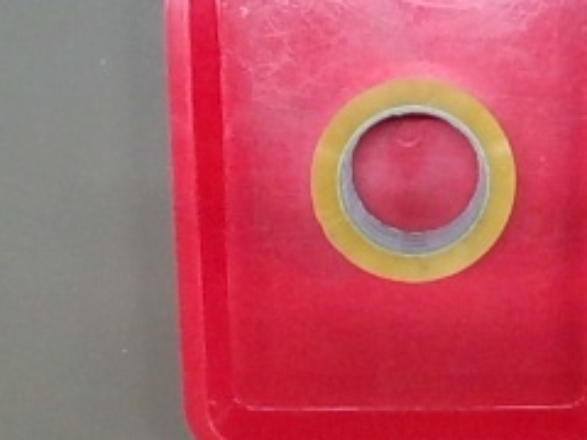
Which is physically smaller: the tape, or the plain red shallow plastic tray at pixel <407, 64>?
tape
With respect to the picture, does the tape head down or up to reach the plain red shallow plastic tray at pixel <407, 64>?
up
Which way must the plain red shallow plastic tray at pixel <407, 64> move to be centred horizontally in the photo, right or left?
left
